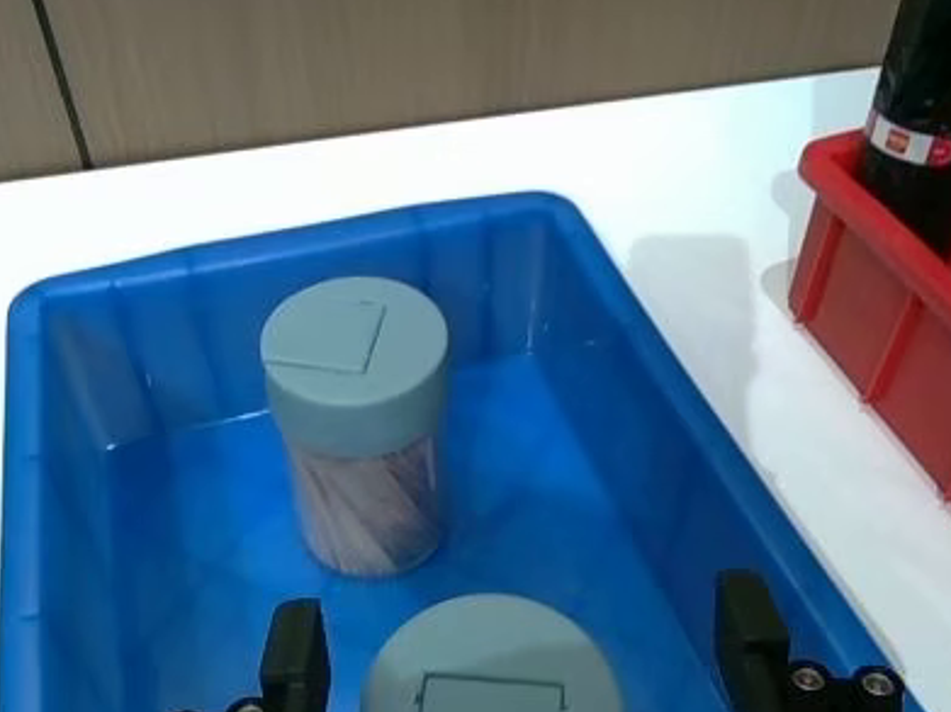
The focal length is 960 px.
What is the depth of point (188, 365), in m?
0.31
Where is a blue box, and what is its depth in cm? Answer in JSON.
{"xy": [604, 492], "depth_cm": 31.4}
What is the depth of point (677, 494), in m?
0.26
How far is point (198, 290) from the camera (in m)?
0.29
